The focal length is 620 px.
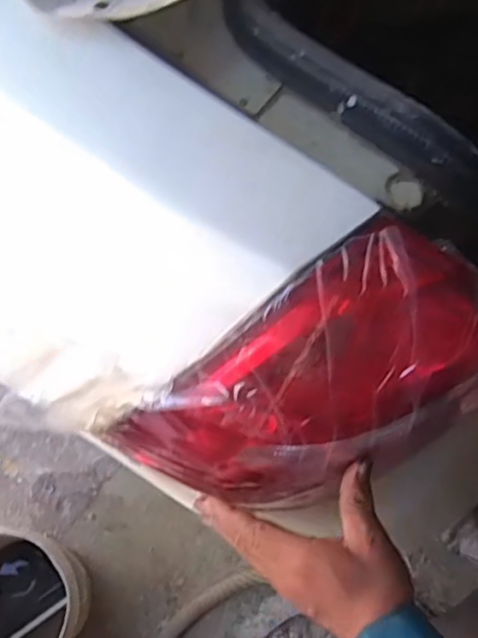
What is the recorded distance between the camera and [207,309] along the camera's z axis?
0.376m

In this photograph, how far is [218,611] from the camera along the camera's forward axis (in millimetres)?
1252

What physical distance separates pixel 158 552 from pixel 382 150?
1126 millimetres

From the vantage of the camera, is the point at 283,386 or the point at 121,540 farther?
the point at 121,540

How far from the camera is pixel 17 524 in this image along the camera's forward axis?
1306 millimetres

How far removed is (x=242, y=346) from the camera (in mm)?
361

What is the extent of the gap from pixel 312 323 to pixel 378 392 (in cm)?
6.8

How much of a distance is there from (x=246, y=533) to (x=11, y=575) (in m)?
0.904

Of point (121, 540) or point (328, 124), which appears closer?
point (328, 124)

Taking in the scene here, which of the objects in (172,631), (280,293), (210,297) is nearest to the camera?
(280,293)

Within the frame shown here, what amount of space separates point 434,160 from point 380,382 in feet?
0.463

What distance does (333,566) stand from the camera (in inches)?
17.11

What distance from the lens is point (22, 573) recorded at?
119.1cm

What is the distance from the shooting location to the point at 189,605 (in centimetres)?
125.6

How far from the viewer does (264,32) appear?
1.320 feet

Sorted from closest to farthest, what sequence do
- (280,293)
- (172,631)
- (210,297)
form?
(280,293), (210,297), (172,631)

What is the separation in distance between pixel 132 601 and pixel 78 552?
15.5 cm

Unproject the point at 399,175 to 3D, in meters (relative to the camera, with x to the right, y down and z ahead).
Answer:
(0.101, -0.089, 0.394)

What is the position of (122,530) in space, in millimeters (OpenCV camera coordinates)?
(-253, 462, 1321)

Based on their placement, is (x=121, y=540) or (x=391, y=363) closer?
(x=391, y=363)

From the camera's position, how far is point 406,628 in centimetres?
41.8

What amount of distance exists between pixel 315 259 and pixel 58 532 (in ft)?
3.821

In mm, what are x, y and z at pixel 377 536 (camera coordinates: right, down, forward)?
(103, 162, 445)
